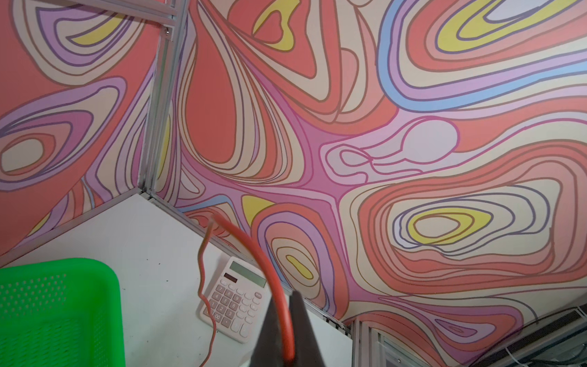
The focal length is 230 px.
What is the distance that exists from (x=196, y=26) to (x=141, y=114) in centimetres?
24.6

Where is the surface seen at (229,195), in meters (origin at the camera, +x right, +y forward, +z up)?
(-0.182, 0.645, -0.031)

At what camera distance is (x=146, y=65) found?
50.4 centimetres

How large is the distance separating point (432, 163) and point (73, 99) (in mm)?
697

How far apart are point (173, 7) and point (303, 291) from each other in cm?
74.7

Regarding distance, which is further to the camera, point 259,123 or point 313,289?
point 313,289

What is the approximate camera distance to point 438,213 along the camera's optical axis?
1.648 feet

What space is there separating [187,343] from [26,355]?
0.231m

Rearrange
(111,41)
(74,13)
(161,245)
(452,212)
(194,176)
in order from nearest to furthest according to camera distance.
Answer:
(74,13), (111,41), (452,212), (161,245), (194,176)

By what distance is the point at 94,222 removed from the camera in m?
0.533

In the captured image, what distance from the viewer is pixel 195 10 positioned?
48.1 centimetres

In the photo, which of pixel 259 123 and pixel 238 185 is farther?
pixel 238 185

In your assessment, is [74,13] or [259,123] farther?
[259,123]

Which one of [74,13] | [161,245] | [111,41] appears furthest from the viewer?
[161,245]

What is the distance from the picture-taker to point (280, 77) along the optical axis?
18.97 inches

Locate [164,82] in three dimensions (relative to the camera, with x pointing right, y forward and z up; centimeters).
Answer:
(-31.3, 53.8, 23.0)

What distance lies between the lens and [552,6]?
34.2cm

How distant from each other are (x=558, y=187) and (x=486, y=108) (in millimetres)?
189

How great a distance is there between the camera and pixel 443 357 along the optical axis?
0.660 m

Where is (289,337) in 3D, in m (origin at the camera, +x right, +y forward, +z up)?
(-0.001, 0.070, -0.042)

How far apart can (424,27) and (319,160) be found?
0.948 feet

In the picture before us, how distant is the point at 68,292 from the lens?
15.07 inches

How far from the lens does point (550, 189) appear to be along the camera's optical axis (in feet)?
1.425
